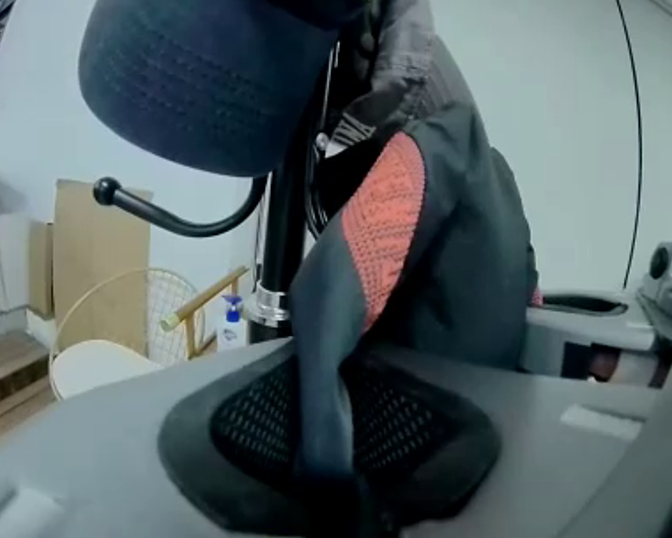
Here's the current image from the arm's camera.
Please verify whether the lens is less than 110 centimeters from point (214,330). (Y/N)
Y
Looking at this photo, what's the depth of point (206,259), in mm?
862 millimeters
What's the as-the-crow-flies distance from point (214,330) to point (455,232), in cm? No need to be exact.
75 centimeters
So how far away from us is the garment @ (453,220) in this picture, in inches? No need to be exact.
4 inches
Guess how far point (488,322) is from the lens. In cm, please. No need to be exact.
11 centimeters
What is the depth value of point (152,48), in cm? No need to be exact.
6 centimeters
